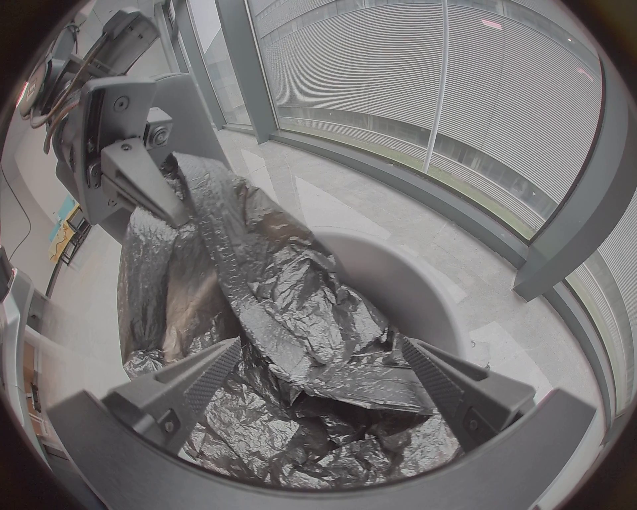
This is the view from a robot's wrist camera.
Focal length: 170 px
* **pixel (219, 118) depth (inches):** 60.3
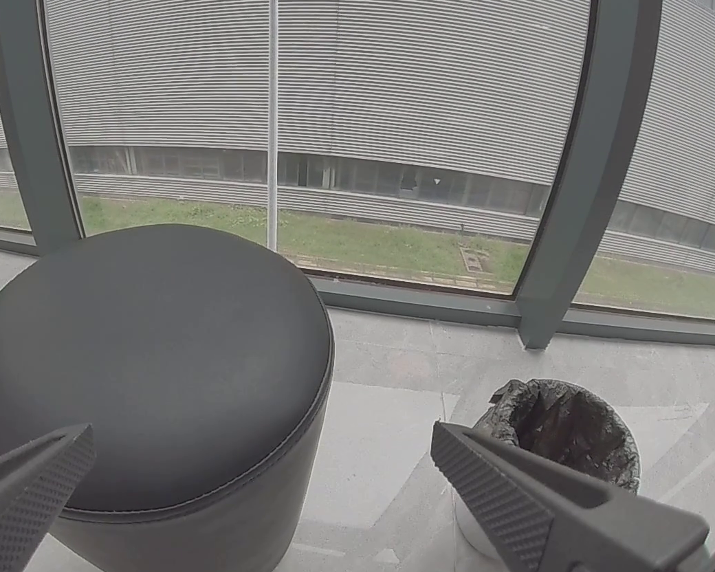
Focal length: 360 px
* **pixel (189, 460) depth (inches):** 6.5
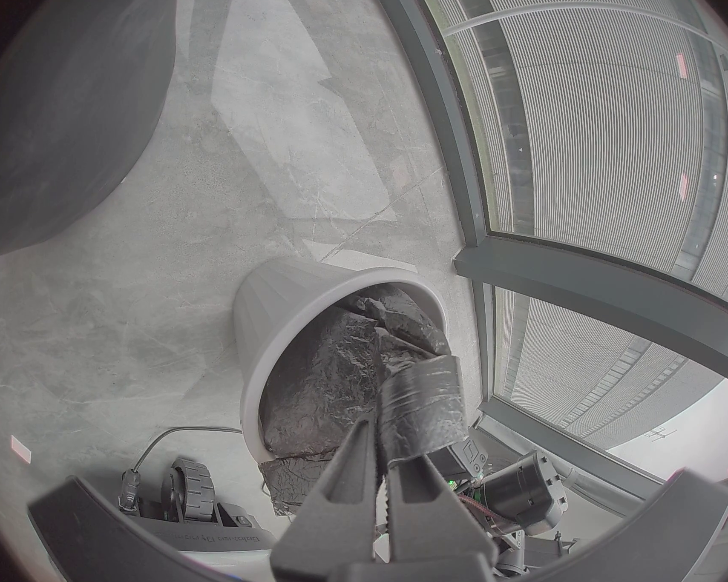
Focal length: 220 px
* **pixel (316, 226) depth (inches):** 14.3
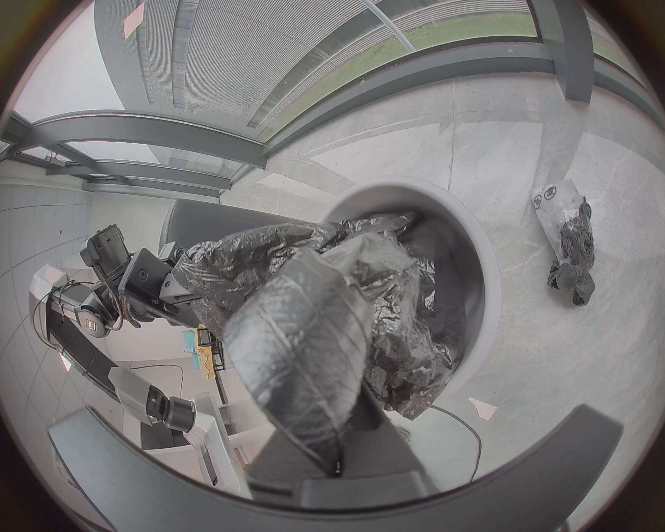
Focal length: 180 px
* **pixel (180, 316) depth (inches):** 6.4
